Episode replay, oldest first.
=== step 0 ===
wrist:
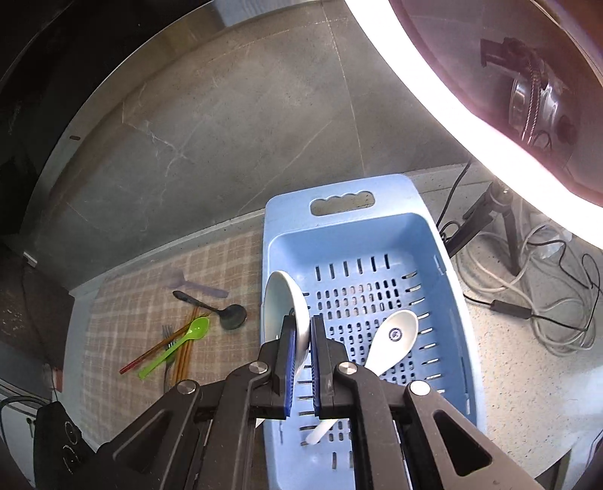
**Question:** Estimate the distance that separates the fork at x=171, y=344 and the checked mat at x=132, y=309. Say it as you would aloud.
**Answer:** fourteen centimetres

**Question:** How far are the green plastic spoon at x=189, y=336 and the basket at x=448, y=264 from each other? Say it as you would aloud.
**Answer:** thirty-one centimetres

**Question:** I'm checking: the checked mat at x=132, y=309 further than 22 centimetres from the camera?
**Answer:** yes

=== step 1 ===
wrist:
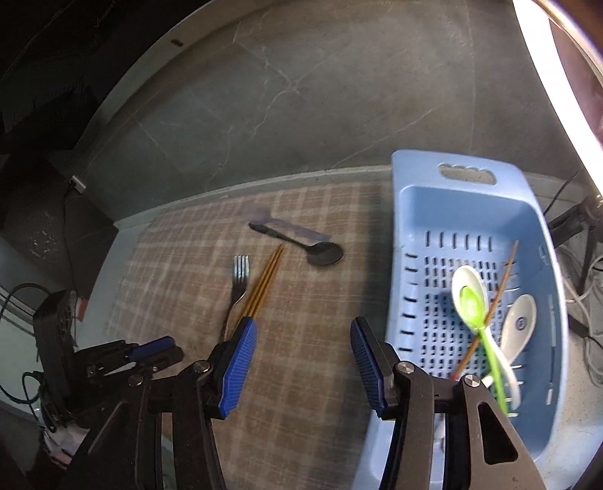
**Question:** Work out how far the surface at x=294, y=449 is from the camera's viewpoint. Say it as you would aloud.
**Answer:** seventeen centimetres

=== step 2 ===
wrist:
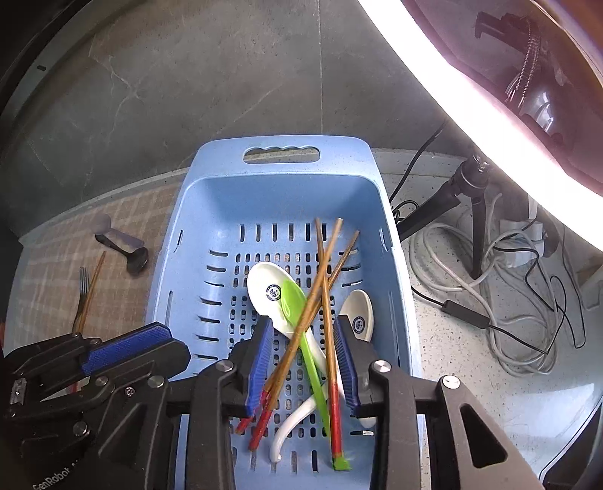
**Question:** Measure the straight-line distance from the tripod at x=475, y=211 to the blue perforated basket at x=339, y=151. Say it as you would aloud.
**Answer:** fourteen centimetres

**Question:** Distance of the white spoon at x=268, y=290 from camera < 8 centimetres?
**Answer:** no

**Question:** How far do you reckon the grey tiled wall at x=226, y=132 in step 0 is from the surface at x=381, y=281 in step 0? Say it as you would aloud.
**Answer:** twenty-eight centimetres

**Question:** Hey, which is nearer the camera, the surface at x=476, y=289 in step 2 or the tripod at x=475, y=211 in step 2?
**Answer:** the tripod at x=475, y=211 in step 2

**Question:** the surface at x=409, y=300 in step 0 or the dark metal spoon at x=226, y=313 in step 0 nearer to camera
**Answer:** the surface at x=409, y=300 in step 0

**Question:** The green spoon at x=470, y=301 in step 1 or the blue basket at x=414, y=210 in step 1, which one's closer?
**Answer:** the green spoon

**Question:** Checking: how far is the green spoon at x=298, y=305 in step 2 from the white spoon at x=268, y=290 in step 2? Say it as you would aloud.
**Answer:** three centimetres

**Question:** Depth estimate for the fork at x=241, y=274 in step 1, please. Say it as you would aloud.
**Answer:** twenty-nine centimetres

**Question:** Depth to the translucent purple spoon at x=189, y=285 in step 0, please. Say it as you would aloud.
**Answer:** thirty-two centimetres

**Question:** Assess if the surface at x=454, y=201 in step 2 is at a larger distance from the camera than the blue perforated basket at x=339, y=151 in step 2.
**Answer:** no

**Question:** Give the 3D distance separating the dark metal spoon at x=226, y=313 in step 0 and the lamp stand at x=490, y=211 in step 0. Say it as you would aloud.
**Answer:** thirty-two centimetres

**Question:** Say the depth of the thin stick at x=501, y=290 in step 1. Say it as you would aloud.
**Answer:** eighteen centimetres

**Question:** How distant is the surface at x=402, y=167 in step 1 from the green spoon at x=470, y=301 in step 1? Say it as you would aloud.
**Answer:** fifteen centimetres

